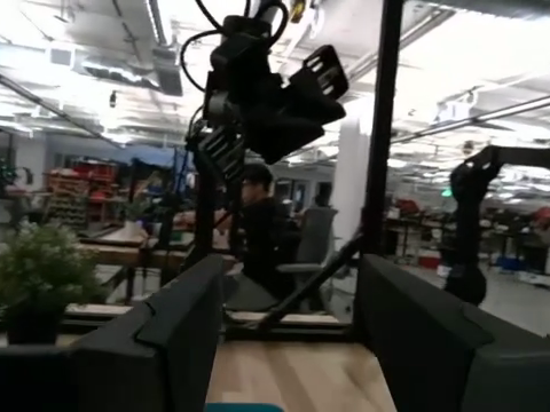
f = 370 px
How far from the camera would you say the surface at x=65, y=190 is?

5.22 m

What's the depth to the surface at x=299, y=326?

0.85 m

Compute the norm of the vector from the surface at x=535, y=287 to the surface at x=65, y=190.

6.93 m

The surface at x=152, y=117 vs the surface at x=306, y=34: how much deeper into the scene is the first?

1.38 m

Estimate the distance that separates the surface at x=299, y=326 and the surface at x=92, y=45.

5.68 m

Compute the depth of the surface at x=466, y=111 in camera coordinates.

5.35 m

What distance is the surface at x=92, y=45 from the camera at?

5.17 m

How far into the scene is the surface at x=535, y=287, counting from the camera?

5.42 m

